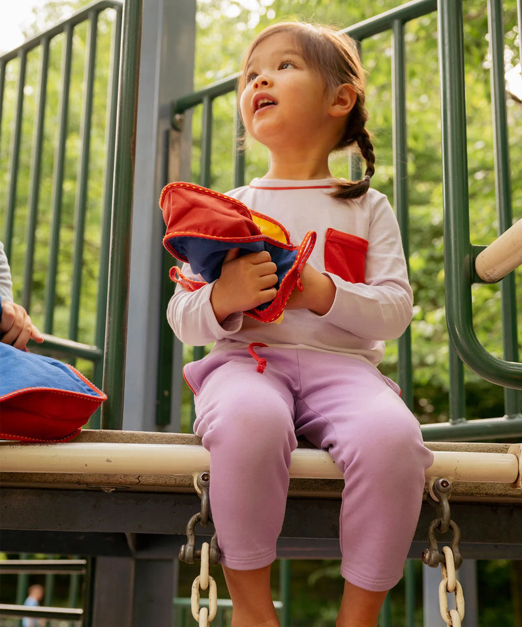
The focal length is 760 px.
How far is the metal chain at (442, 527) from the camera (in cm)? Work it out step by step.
Edge pixels: (444, 478), (436, 567)
Real size ~ 11.7 cm
Apparent size = sqrt((444 - 436)**2 + (567 - 478)**2) = 89 px
Depth = focal length * real size / apparent size = 760 * 11.7 / 89 = 99.9 cm
